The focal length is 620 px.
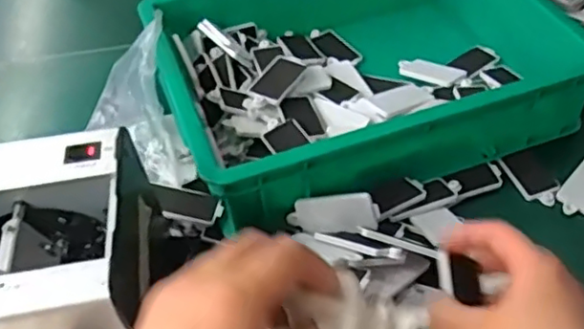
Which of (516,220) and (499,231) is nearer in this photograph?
(499,231)

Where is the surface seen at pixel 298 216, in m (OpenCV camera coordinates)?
(0.006, 0.041, 0.477)

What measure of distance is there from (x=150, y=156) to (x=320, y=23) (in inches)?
9.87

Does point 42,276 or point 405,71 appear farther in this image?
point 405,71

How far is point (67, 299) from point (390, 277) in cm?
20.6

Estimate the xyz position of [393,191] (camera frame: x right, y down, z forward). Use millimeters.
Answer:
(82, 22, 487)

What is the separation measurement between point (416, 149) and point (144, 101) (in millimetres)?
227

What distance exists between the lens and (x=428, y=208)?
477mm

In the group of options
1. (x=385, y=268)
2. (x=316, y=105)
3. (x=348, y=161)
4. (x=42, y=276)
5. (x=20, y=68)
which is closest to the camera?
(x=42, y=276)

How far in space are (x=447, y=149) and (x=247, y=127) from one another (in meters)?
0.168

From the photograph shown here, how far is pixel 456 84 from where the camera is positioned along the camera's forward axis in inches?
21.86

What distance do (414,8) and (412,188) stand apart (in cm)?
26.8

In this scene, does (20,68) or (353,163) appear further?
(20,68)

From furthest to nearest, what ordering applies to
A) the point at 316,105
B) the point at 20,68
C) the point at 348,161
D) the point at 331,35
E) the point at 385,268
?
the point at 20,68 → the point at 331,35 → the point at 316,105 → the point at 348,161 → the point at 385,268

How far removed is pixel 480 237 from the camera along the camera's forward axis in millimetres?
359

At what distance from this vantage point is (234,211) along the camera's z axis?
0.457 m

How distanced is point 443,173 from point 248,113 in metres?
0.173

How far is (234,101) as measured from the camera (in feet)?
1.781

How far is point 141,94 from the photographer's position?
0.527 m

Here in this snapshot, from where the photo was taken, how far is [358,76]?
0.593 m

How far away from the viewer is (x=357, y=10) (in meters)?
0.670

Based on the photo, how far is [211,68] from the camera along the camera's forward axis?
573 millimetres

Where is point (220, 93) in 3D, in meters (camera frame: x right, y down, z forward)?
(-0.060, -0.060, 0.540)
